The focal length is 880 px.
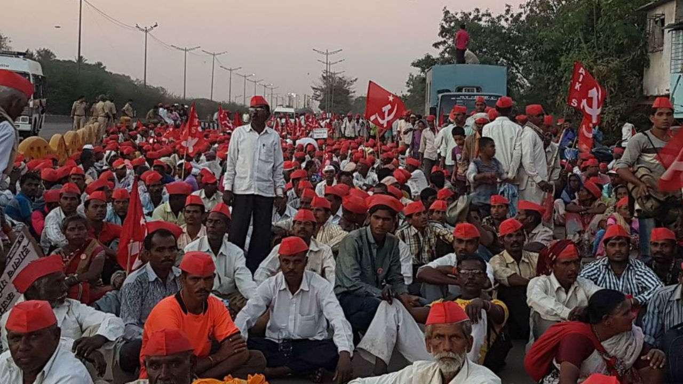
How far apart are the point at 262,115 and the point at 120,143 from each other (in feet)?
39.6

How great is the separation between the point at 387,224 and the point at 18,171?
6133mm

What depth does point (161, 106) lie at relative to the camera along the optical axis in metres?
33.6

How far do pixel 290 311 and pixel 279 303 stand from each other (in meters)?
0.10

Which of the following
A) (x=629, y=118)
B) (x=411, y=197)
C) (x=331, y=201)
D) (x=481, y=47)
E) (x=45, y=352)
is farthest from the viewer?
(x=481, y=47)

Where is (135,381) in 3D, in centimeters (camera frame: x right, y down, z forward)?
(-110, 101, 469)

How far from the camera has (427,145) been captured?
1777 cm

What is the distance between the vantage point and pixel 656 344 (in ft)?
19.4

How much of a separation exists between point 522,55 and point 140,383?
37.4 metres

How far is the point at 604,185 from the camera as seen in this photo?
43.0ft

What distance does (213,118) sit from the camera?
4784 cm

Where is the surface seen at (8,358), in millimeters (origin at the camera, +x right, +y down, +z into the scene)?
(-1670, 837, 4410)

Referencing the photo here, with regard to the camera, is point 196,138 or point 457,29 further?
point 457,29

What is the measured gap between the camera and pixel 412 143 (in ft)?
66.7

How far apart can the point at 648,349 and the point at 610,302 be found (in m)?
0.69

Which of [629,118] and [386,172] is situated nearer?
[386,172]

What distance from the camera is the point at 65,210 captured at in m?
8.59

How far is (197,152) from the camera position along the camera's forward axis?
55.0 feet

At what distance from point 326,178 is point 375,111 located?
5.89 ft

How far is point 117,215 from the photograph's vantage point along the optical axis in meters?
9.13

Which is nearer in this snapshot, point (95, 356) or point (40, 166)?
point (95, 356)

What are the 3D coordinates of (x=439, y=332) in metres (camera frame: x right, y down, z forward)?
(0.49, 0.69, 4.34)

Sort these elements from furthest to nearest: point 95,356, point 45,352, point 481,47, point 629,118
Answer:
point 481,47 > point 629,118 > point 95,356 > point 45,352
